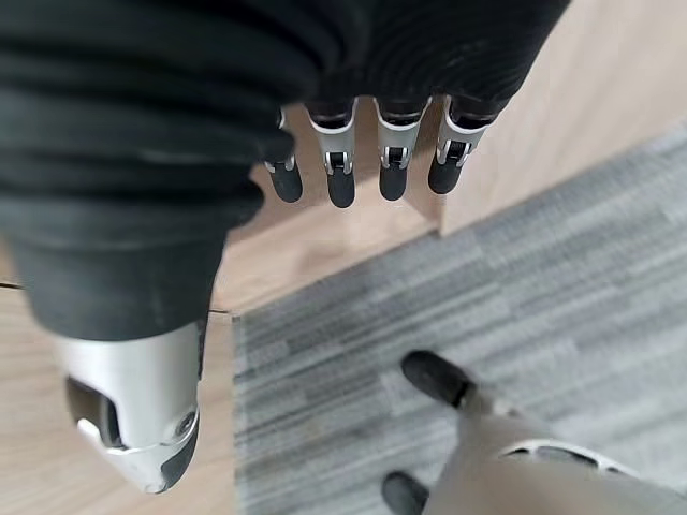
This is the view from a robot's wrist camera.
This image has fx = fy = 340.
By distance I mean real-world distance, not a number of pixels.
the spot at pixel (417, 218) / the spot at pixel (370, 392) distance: 31 cm
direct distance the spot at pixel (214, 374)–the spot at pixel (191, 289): 55 cm
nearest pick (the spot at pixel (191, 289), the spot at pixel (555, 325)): the spot at pixel (191, 289)
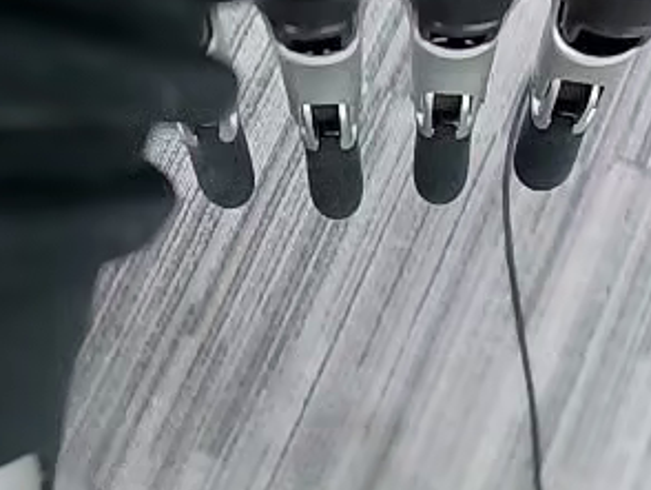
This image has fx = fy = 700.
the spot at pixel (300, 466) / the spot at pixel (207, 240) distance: 23 cm
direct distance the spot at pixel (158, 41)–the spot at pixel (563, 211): 65 cm
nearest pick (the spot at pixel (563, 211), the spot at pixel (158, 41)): the spot at pixel (158, 41)
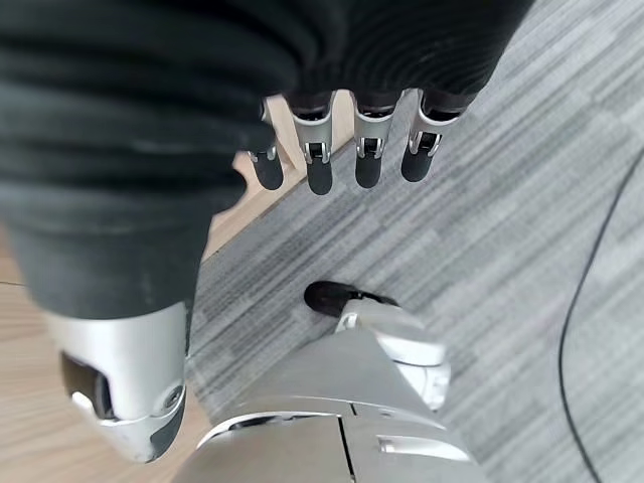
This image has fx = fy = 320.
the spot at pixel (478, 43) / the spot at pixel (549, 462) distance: 68 cm
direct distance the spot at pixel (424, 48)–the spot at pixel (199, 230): 6 cm
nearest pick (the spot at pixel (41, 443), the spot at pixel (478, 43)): the spot at pixel (478, 43)
